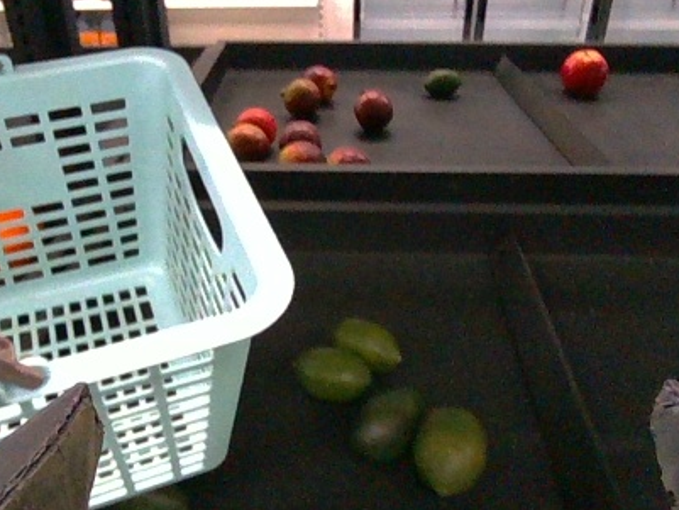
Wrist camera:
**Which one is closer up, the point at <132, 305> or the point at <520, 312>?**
point at <132, 305>

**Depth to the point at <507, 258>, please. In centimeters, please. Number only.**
83.7

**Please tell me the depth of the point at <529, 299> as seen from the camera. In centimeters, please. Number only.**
74.2

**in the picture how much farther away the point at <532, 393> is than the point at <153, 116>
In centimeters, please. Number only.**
19.0

